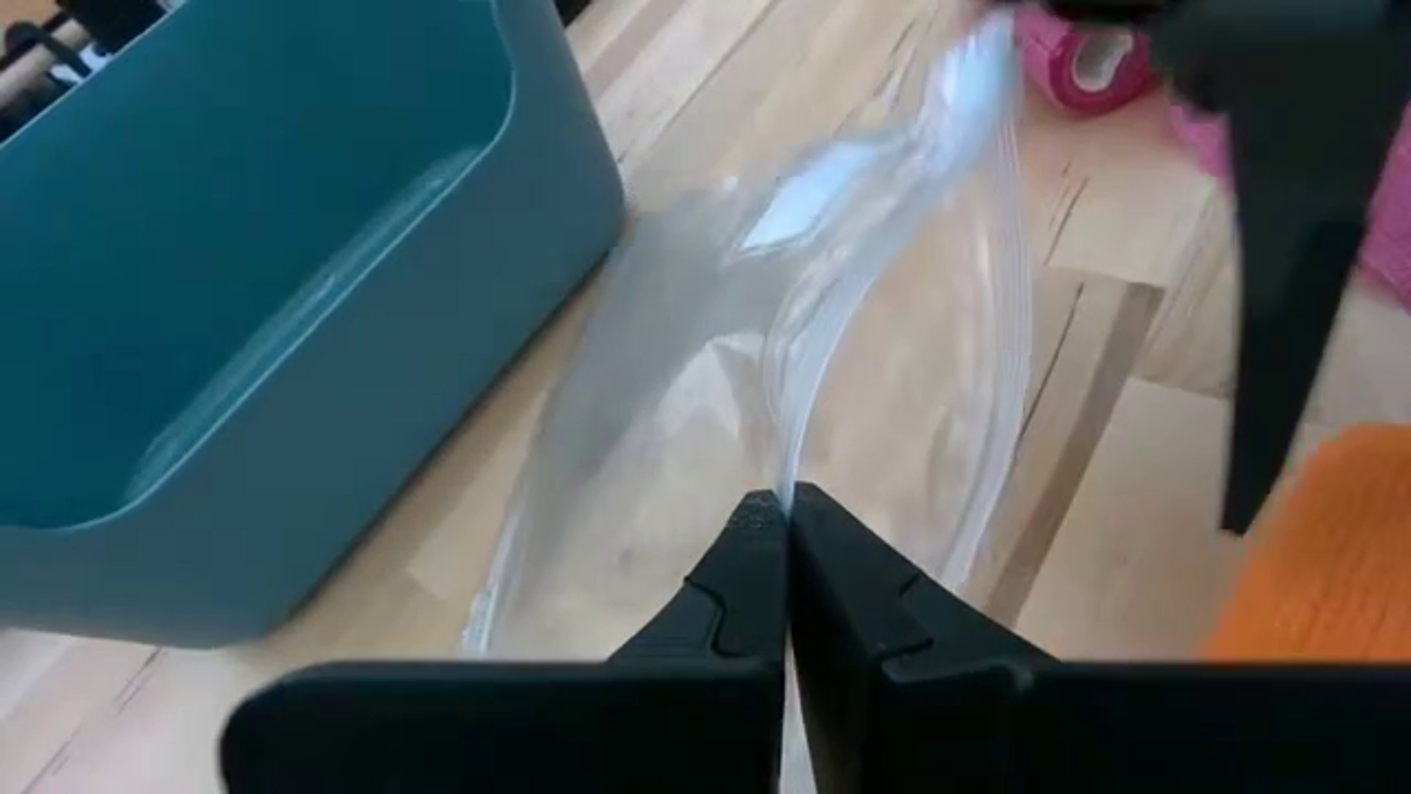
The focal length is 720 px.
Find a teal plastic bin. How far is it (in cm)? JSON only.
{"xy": [311, 199], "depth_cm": 34.7}
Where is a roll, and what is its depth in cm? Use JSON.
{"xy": [1090, 69], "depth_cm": 22.8}
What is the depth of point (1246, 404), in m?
0.11
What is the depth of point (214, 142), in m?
0.31
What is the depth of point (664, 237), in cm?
28.8
